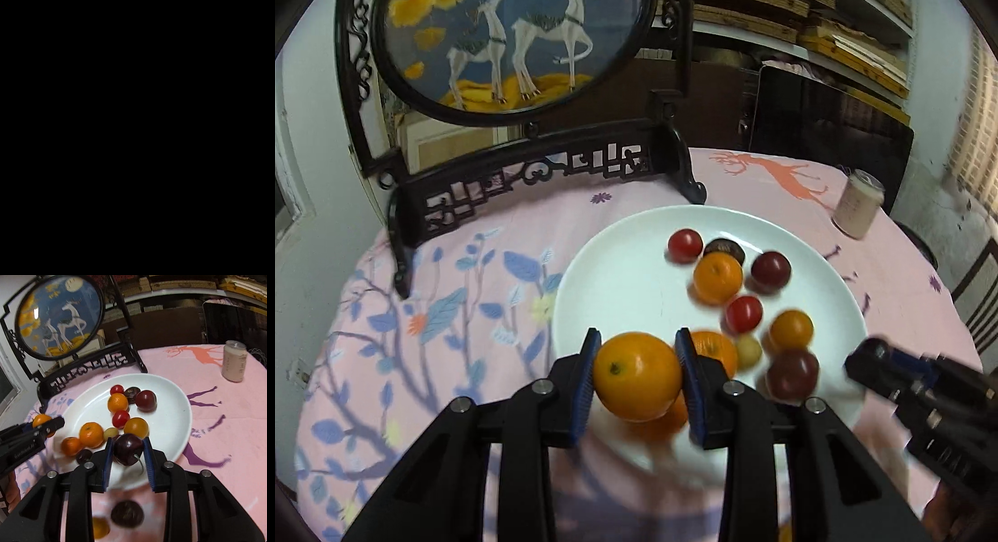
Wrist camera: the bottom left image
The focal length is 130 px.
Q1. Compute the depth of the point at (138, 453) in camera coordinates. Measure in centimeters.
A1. About 11.2 cm from the camera.

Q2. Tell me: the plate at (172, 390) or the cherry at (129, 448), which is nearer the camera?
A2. The cherry is closer.

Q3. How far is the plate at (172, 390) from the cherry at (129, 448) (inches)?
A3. Roughly 6.2 in in a straight line.

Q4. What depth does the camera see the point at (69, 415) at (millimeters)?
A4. About 259 mm from the camera.

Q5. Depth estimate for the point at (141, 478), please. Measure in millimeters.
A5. The depth is 132 mm.

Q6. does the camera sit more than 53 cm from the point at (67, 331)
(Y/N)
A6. N.

